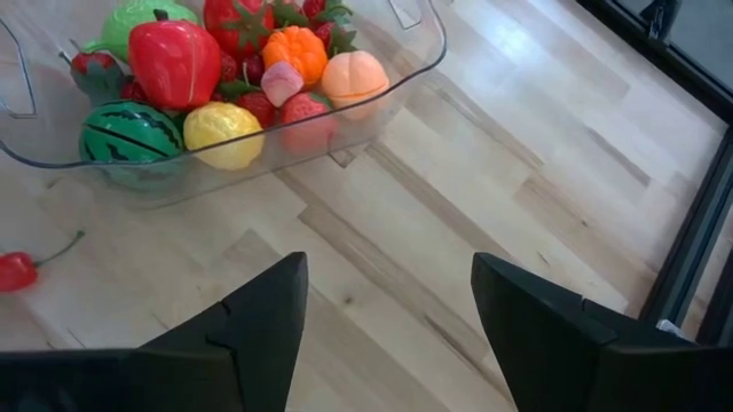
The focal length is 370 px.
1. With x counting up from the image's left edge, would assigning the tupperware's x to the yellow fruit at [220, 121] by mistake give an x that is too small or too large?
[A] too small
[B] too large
[A] too small
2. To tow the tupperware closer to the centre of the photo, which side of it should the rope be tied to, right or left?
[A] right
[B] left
[A] right
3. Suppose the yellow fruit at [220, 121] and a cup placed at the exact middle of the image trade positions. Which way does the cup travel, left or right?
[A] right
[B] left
[B] left
